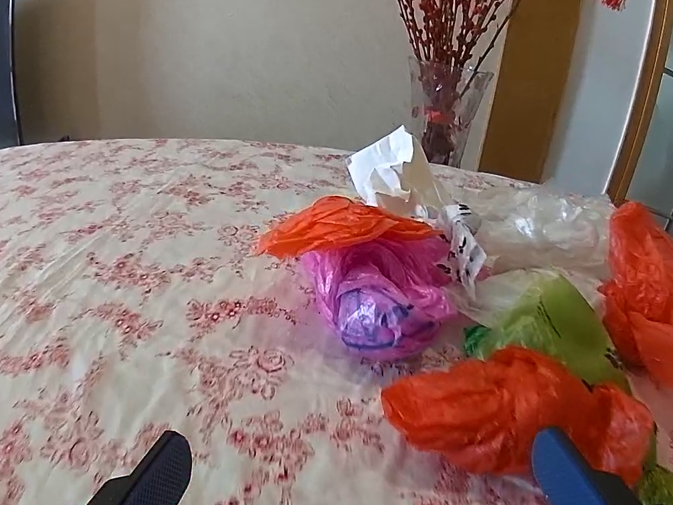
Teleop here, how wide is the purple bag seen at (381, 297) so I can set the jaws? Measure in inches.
2.7 in
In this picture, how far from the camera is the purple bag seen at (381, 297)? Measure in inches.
8.2 in
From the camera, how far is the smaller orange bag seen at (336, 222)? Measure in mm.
221 mm
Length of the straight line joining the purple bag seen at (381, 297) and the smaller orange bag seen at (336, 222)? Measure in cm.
4.9 cm
